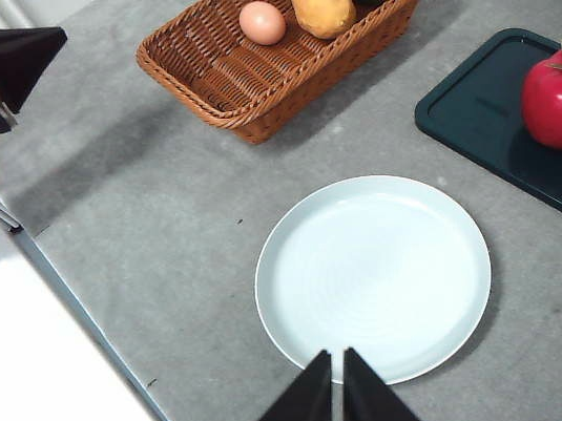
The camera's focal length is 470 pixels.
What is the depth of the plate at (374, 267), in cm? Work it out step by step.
Physical size ≈ 18.4 cm
Edge pixels: (255, 279), (490, 279)
Size in the image = 490 - 255 = 235 px
Depth = focal length × physical size / size in the image = 470 × 18.4 / 235 = 36.8 cm
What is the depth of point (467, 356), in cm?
34.3
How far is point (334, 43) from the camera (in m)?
0.447
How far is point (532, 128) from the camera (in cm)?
39.4
